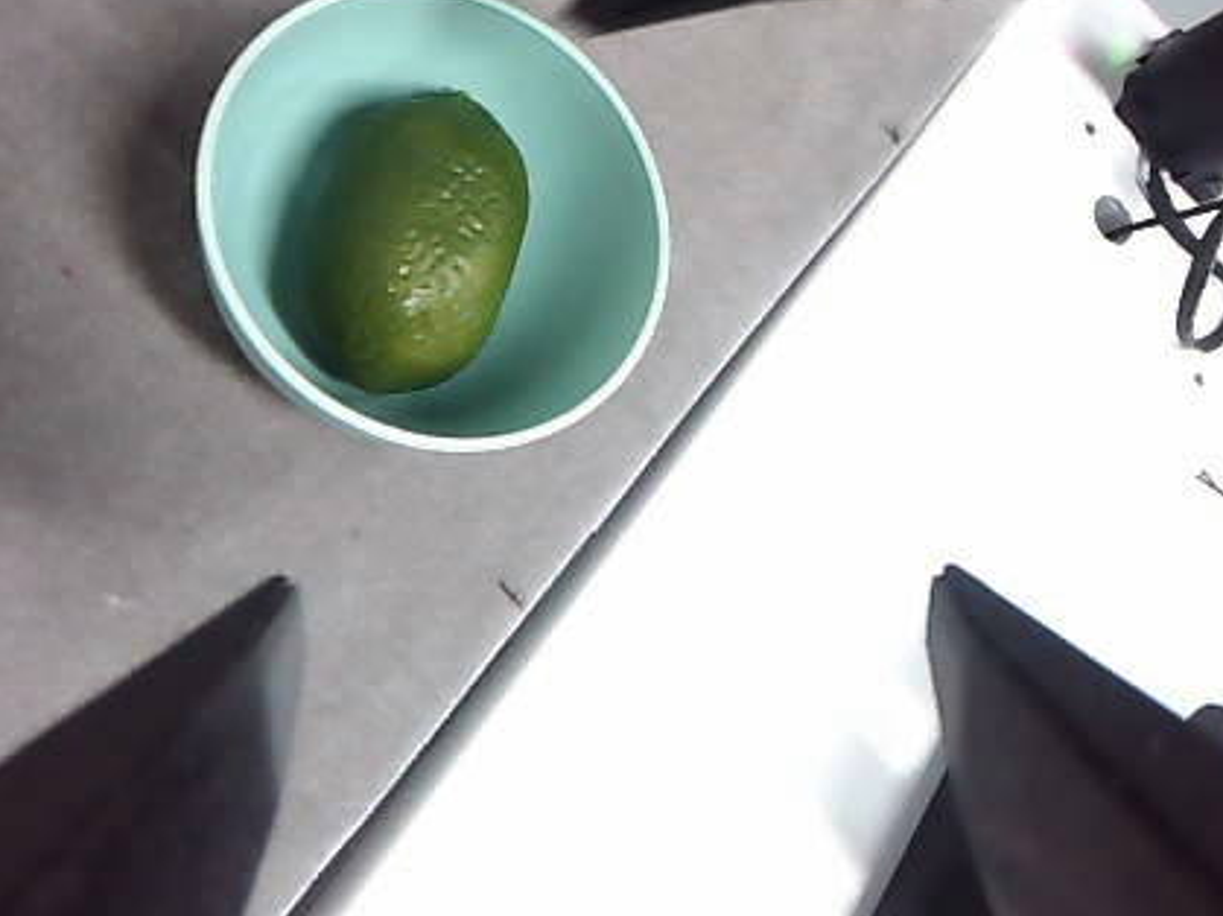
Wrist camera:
**Question:** I'm curious how wide the avocado is.
Options: 2 inches | 8 inches | 1 inch | 4 inches
**Answer:** 2 inches

**Question:** Work out how long the avocado is.
Options: 3 inches | 2 inches
**Answer:** 3 inches

**Question:** depth of the bowl
Options: 4 inches | 7 inches | 14 inches | 26 inches
**Answer:** 14 inches

